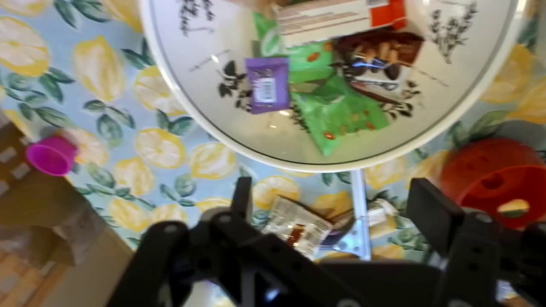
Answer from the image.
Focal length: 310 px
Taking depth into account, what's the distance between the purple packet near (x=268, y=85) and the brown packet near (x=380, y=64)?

Around 12.0cm, point to point.

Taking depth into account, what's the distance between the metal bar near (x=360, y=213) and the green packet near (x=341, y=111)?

Around 20.0cm, point to point.

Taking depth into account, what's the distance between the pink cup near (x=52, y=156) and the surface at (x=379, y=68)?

Around 45.9cm, point to point.

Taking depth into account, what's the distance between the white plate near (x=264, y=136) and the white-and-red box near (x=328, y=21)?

Around 15.0cm, point to point.

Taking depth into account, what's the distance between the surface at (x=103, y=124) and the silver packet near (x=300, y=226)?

Around 33.3cm, point to point.

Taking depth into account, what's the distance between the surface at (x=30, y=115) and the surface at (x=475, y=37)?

Around 55.9cm, point to point.

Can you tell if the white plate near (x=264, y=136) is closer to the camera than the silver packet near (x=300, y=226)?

yes

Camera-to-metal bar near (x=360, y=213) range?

Around 48.6cm.

